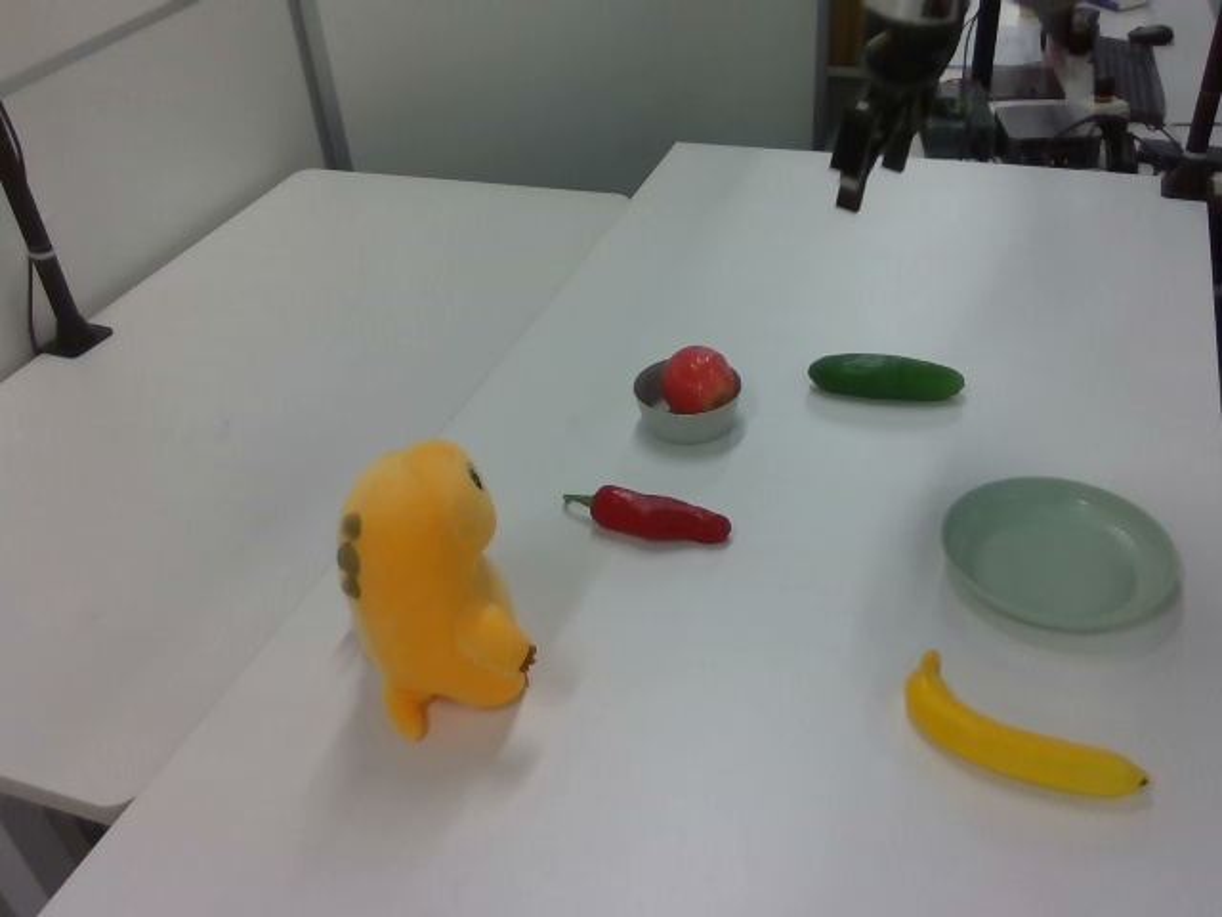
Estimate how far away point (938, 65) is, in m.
0.948
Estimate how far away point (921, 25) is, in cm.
92.5
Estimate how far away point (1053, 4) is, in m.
0.800
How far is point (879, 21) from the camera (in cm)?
93.9
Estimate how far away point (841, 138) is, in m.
0.969
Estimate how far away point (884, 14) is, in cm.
93.3
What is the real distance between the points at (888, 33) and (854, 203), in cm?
14.6
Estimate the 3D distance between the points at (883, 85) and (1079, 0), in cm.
18.8
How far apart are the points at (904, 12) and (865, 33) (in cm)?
4.9
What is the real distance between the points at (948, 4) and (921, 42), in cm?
3.6
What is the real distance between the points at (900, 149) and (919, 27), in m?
0.158
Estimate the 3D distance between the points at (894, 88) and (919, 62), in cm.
2.8
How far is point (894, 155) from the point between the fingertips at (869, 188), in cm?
4.6
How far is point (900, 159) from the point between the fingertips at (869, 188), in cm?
4.6
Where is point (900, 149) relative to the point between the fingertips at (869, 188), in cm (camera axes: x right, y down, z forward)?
3.0, -3.7, 1.0
